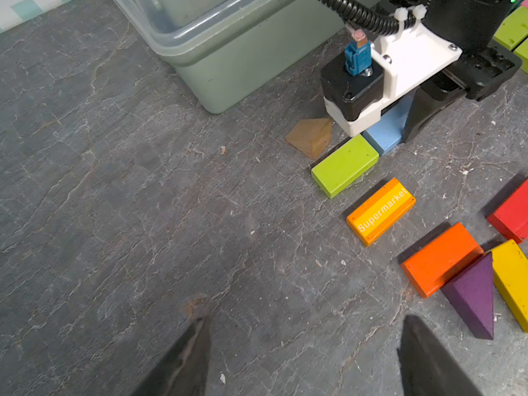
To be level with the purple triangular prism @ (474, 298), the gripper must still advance 10.0 centimetres.
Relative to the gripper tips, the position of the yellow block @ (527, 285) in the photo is higher.
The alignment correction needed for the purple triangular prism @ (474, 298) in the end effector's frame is 12.5 centimetres to the right and 9.9 centimetres down.
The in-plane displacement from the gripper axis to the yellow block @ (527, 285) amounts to 17.3 centimetres to the right and 10.0 centimetres down.
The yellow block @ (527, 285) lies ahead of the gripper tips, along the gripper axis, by 11.2 centimetres.
